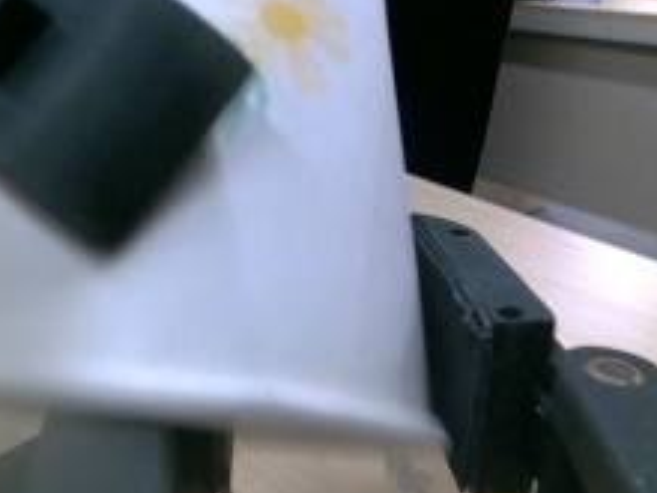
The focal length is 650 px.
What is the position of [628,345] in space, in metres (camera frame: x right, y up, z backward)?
(0.183, -0.060, -0.419)

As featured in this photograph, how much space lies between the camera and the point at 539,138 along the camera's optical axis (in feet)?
5.53

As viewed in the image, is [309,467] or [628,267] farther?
[628,267]

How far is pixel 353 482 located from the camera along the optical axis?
30.4 cm

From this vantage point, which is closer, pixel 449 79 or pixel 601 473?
pixel 601 473

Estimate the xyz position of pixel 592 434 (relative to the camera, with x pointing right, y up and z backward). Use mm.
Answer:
(26, -19, -68)

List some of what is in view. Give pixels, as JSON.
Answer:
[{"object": "cup", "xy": [231, 216]}]

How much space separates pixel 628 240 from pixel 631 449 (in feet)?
5.42

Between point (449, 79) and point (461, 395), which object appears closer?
point (461, 395)

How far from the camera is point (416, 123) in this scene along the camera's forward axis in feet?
4.97

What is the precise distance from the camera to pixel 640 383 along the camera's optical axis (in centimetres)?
7.5

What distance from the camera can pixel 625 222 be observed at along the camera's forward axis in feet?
5.17

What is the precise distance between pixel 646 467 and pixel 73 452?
5.2cm

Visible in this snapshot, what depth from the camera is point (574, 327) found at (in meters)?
0.43

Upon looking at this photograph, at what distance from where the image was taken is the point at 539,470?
8.2cm

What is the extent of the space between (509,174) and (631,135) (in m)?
0.33

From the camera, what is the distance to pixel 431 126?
1.54 m
